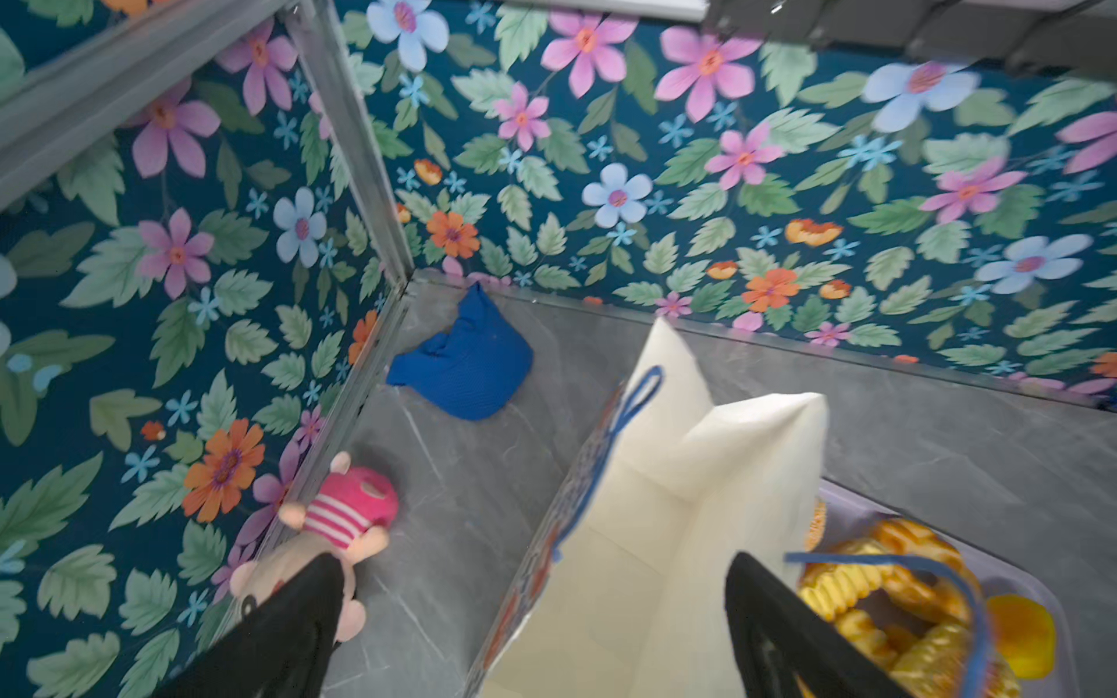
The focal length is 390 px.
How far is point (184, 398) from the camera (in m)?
0.377
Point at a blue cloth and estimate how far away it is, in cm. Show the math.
Position in the image: (466, 362)
Opposite edges: (428, 401), (511, 324)
Span in pixels = √((511 − 428)² + (401 − 324)²) = 113 px
Real span ≈ 15.9 cm
Depth = focal length × real span / span in pixels = 390 × 15.9 / 113 = 54.9 cm
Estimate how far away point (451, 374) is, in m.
0.538
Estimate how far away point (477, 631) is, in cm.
42.1
